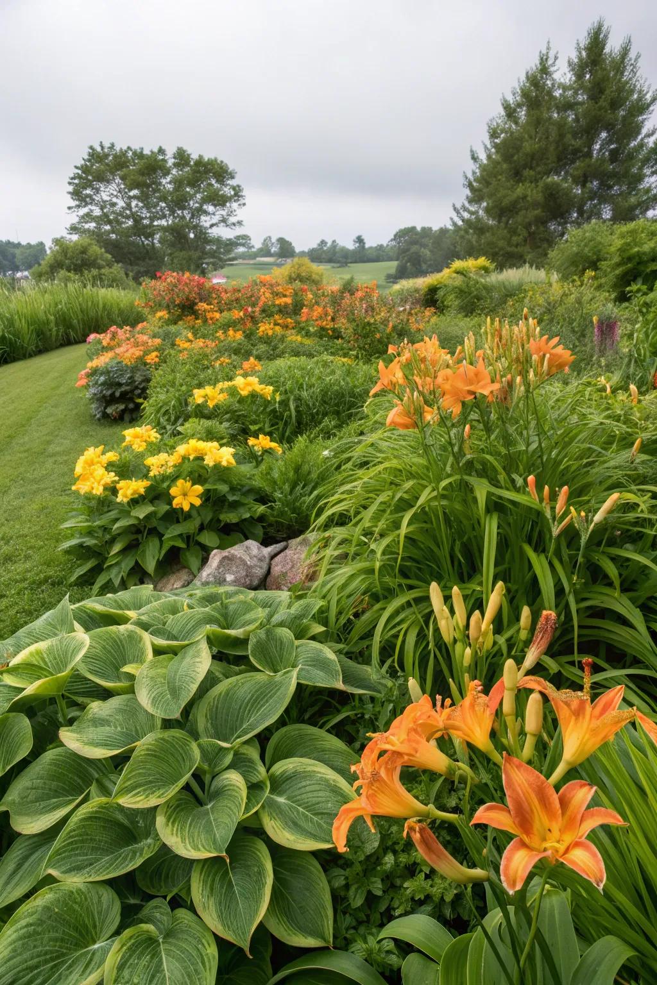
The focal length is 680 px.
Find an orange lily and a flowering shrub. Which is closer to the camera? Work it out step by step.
Orange lily: at (546, 825), depth ≈ 62.8 cm
Flowering shrub: at (161, 505), depth ≈ 203.4 cm
Depths: 62.8 < 203.4
Closer: orange lily
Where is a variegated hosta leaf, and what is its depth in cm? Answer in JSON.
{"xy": [235, 889], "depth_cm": 90.0}
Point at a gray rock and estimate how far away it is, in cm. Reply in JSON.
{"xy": [238, 565], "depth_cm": 182.3}
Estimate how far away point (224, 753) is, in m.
1.01
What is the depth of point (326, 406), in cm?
279.8
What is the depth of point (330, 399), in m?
2.81
